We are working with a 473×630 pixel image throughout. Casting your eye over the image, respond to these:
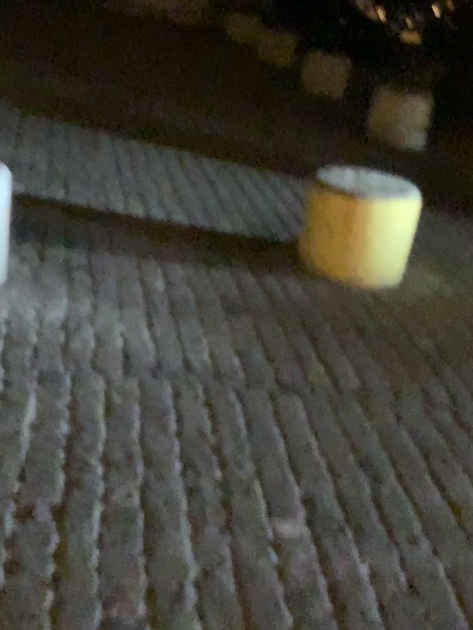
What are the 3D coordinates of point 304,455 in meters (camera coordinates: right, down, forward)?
(0.20, 0.41, 2.74)

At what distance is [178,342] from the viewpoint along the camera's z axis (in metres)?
3.40

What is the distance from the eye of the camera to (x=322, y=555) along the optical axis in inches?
89.6

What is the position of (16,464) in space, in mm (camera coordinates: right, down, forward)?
(-573, 390, 2439)

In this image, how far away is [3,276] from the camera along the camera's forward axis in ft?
11.8

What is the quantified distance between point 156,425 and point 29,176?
8.21ft

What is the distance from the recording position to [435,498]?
262cm

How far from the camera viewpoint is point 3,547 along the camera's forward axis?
2107mm

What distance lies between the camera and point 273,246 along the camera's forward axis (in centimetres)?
458

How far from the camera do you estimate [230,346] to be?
343 centimetres

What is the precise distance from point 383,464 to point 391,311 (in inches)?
53.9

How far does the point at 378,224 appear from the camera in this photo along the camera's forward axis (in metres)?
4.10

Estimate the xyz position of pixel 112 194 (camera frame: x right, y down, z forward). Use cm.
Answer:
(-64, -63, 486)

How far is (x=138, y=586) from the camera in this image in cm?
206
